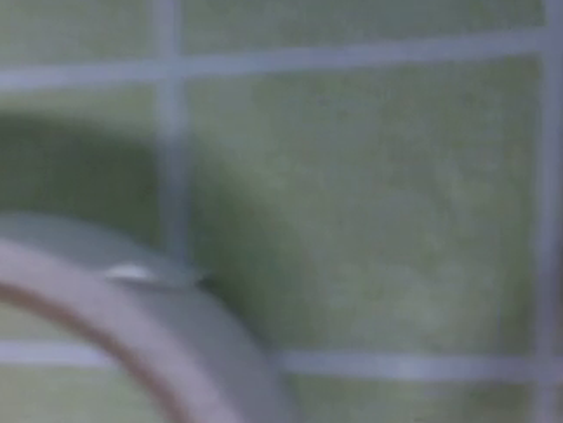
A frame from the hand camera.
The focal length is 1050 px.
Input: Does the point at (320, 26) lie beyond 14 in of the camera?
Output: no
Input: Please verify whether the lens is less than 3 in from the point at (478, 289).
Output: no
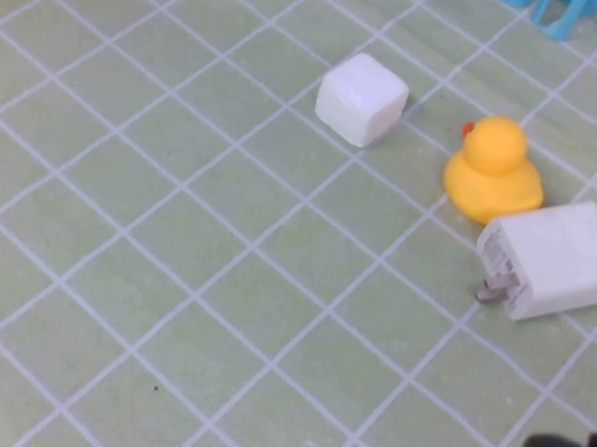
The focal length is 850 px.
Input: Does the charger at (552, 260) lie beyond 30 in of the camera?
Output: no
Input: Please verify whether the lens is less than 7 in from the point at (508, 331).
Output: no
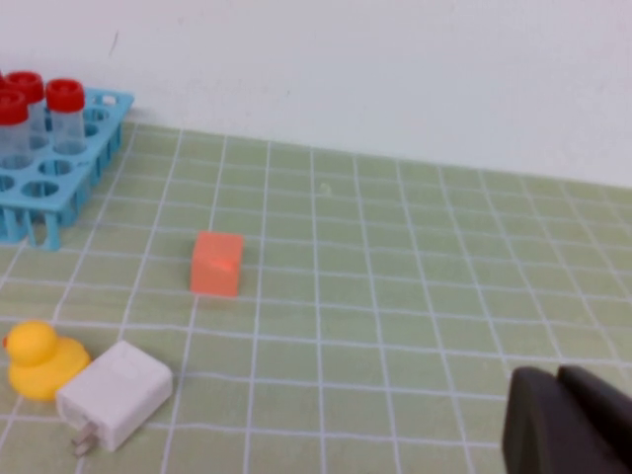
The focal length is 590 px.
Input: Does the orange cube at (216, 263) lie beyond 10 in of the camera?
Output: yes
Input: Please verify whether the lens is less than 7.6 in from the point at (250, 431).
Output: no
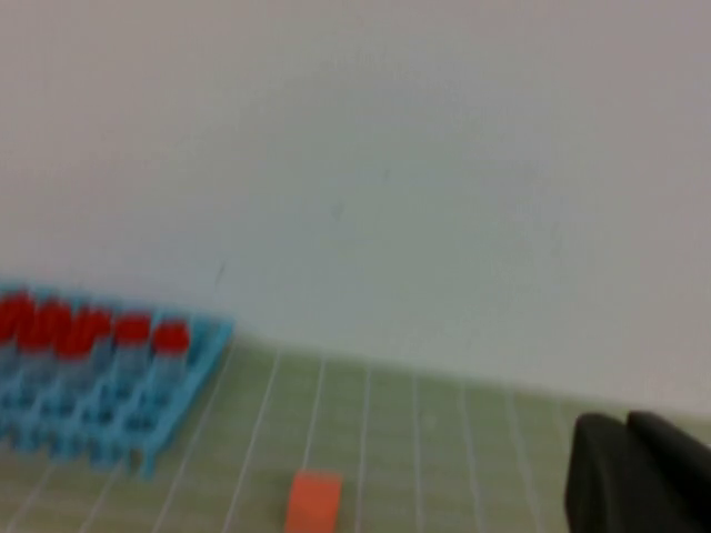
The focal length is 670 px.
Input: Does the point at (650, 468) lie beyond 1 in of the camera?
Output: yes
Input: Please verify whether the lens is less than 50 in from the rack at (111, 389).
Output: yes
